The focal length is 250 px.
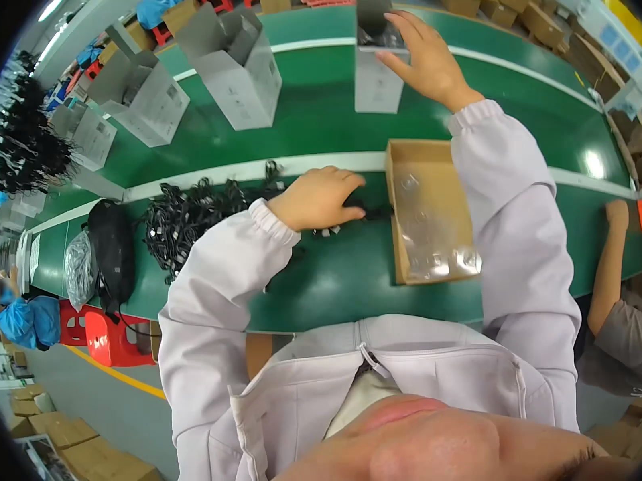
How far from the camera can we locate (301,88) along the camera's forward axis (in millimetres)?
552

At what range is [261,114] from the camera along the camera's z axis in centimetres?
45.9

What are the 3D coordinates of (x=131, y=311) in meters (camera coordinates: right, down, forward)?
(-0.482, 0.173, 0.465)

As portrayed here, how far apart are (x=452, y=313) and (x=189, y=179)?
647 mm

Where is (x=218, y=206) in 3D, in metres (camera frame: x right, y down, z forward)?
(-0.180, -0.060, 0.402)

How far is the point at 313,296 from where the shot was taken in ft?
1.418

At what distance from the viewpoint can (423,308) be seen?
0.444 m

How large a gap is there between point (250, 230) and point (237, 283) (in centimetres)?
5.6

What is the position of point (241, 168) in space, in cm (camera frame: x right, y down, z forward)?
(-16.7, -15.0, 48.2)

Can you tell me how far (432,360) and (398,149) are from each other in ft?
1.093

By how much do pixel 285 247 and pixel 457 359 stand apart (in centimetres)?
20.3

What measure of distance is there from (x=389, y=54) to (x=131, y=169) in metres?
0.722

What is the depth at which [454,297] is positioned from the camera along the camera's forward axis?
17.65 inches

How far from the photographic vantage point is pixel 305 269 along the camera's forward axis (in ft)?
1.421

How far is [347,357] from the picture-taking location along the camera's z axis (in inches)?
7.67

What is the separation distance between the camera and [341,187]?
313 millimetres

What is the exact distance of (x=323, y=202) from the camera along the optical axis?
0.950 feet
